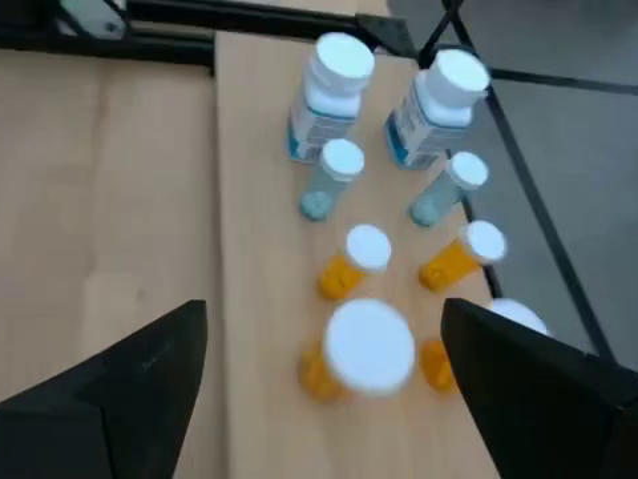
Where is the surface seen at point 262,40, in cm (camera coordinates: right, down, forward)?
(-5.0, -17.5, 37.6)

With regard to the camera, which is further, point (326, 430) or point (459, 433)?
point (459, 433)

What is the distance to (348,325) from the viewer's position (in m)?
0.207

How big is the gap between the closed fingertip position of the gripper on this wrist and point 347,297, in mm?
178

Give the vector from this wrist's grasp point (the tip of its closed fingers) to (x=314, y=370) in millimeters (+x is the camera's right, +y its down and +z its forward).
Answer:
(-4, 55, 133)

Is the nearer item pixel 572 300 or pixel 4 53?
pixel 4 53

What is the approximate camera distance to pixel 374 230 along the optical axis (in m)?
0.244

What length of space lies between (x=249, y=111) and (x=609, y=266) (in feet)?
5.779

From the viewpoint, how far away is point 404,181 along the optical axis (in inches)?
13.77

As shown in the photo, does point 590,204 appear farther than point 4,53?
Yes

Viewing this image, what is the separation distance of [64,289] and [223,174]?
13.3cm

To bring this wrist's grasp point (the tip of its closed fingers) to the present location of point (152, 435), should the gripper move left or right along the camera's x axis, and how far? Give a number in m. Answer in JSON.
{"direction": "left", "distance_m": 0.030}

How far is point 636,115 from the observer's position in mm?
2246

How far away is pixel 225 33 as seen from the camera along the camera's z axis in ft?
1.203

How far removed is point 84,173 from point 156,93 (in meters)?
0.102

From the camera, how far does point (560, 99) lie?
2.118 m

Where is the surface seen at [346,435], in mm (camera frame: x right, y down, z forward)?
(15, 112, 247)

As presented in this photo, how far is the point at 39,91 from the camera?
13.20 inches

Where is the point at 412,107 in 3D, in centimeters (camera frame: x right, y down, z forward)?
(6.9, -9.9, 33.0)

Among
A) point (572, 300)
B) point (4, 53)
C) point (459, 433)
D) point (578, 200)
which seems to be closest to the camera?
point (459, 433)

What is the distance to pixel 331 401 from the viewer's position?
25.3 cm

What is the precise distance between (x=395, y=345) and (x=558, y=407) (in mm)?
139

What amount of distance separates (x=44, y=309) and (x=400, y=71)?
0.359m

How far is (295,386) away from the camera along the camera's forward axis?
0.251 m

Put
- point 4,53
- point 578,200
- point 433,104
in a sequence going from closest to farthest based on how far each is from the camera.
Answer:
1. point 433,104
2. point 4,53
3. point 578,200

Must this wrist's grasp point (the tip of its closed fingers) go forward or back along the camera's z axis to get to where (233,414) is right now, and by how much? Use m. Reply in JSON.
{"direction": "forward", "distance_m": 0.124}
